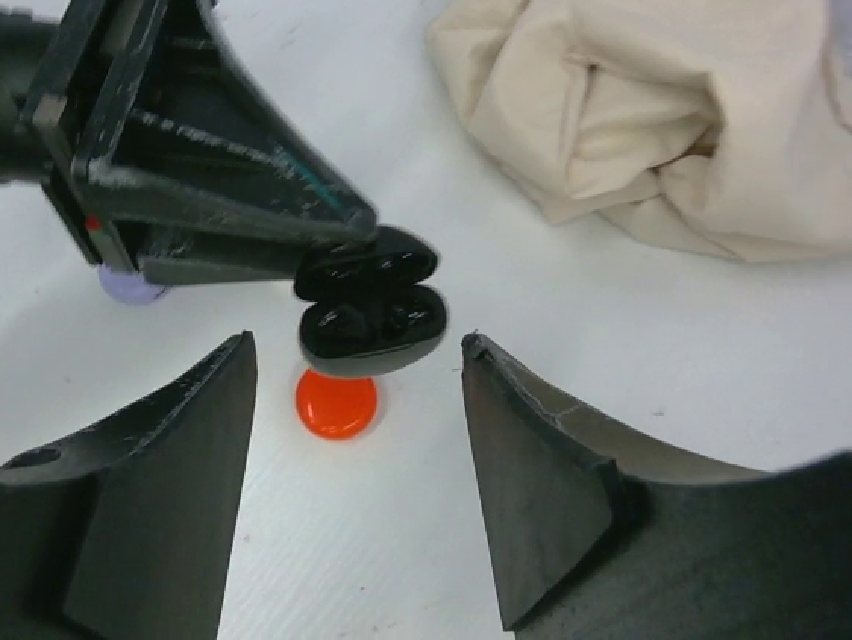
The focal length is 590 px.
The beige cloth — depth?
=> About 0.340 meters.
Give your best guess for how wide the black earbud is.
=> About 0.042 meters.
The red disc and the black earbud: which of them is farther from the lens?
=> The red disc.
